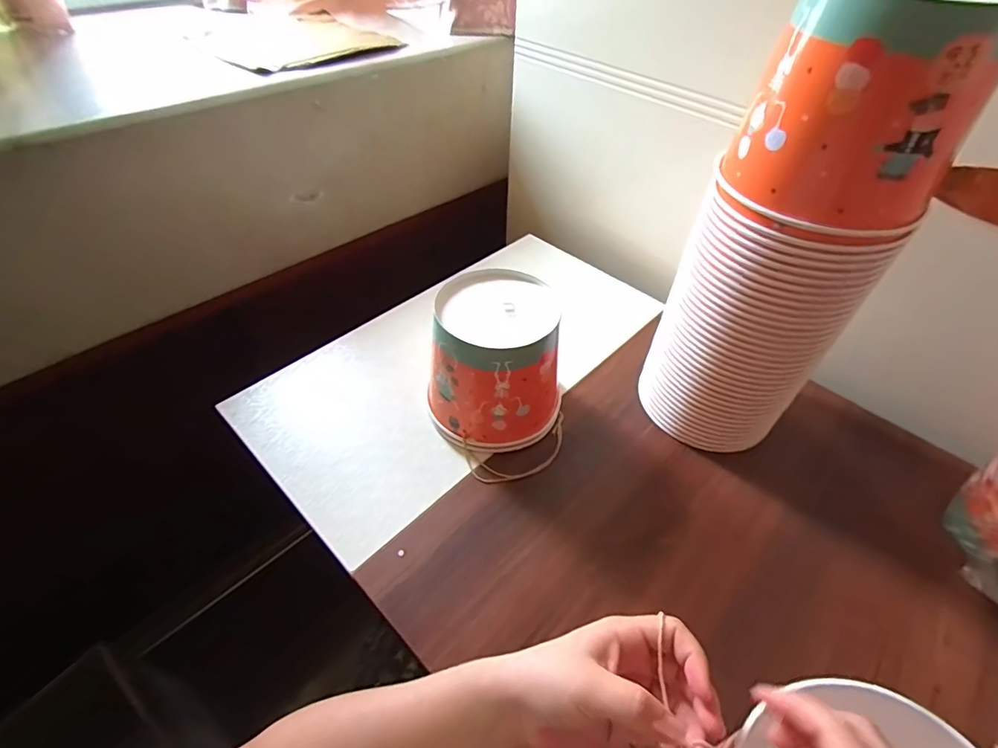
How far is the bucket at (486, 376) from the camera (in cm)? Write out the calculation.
Opposite edges: (493, 269), (495, 484)
Real size: about 23.6 cm
Size in pixels = sqrt((495 - 493)^2 + (484 - 269)^2) = 215 px
Focal length: about 480 px
Distance = focal length * real size / size in pixels = 480 * 23.6 / 215 = 52.7 cm
